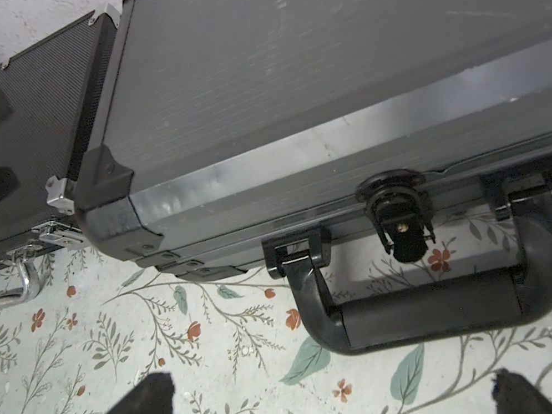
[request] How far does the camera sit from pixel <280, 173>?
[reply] Approx. 0.164 meters
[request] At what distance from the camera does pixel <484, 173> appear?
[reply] Approx. 0.161 meters
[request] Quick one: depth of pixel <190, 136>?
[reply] Approx. 0.192 meters
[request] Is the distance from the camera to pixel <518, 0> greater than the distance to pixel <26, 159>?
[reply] No
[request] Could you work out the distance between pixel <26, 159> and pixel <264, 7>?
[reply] Approx. 0.267 meters
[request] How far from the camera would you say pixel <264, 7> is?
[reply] Approx. 0.202 meters
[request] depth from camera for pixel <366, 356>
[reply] Approx. 0.210 meters
